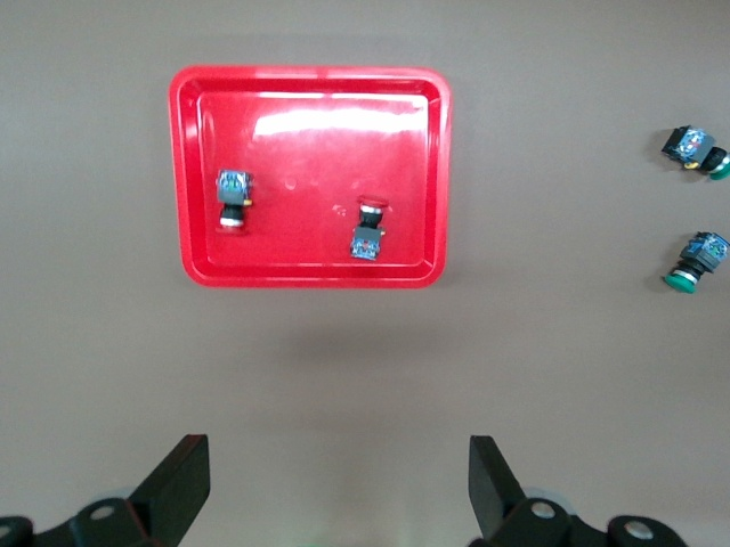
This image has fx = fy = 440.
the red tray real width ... 33.1 centimeters
